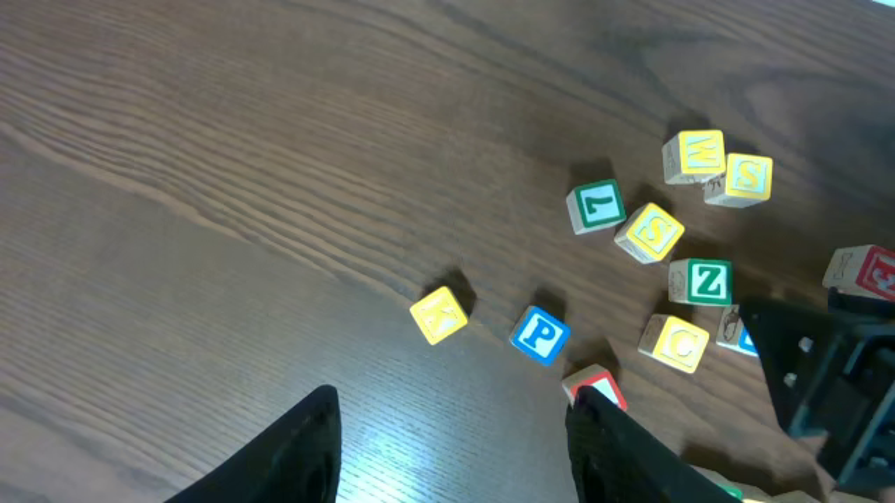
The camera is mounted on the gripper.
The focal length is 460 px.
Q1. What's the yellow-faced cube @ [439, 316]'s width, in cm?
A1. about 3.1 cm

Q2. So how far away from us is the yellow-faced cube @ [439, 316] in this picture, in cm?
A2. about 31.1 cm

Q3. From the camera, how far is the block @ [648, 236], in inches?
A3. about 12.1 in

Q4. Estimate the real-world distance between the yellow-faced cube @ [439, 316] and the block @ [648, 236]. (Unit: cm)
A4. about 15.2 cm

